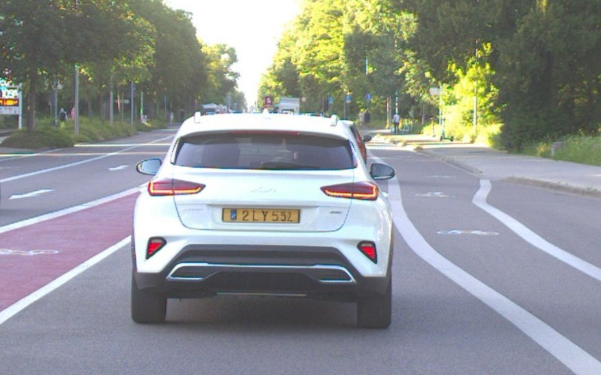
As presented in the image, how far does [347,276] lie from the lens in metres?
15.1

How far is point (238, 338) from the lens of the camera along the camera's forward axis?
15550mm

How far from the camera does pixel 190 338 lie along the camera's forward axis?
15538 millimetres

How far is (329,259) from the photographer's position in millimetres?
15094

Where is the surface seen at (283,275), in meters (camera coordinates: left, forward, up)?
(0.11, 15.04, -0.56)

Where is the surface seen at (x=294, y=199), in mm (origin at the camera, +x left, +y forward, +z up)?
(40, 15123, -77)

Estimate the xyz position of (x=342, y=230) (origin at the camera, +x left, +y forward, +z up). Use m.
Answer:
(-0.27, 15.16, -0.28)

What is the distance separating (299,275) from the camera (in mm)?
15080

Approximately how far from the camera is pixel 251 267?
49.6ft

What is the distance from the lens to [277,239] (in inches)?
594

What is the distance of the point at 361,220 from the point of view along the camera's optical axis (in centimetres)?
1521

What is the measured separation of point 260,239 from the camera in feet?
49.5
